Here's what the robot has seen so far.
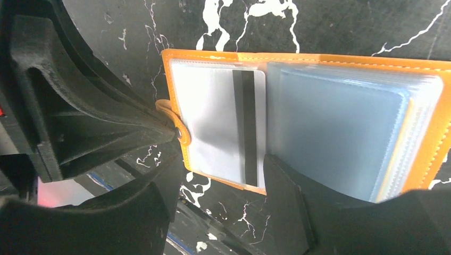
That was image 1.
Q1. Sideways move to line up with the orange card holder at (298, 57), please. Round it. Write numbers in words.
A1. four centimetres to the right

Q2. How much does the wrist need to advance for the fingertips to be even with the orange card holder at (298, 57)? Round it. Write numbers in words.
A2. two centimetres

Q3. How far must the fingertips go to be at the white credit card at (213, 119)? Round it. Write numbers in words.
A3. three centimetres

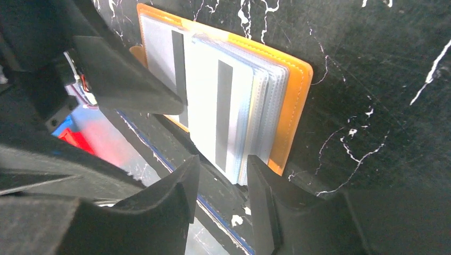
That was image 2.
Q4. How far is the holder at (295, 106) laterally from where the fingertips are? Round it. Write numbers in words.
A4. four centimetres to the right

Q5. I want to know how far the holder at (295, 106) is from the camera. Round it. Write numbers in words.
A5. thirteen centimetres

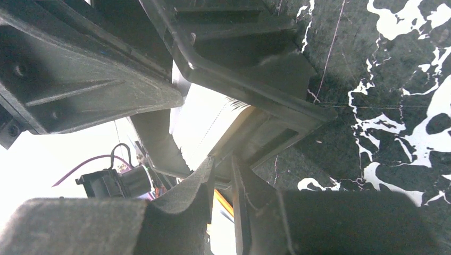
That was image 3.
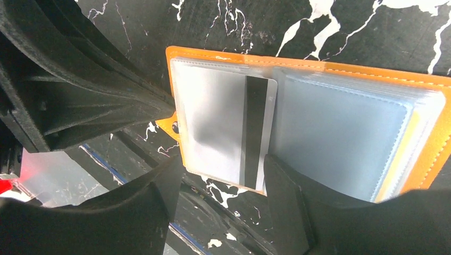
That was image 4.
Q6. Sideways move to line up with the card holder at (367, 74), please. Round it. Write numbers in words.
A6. seven centimetres to the right

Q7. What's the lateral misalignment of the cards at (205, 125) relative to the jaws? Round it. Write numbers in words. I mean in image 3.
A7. one centimetre to the left

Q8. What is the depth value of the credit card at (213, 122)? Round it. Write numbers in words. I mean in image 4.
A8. fifteen centimetres

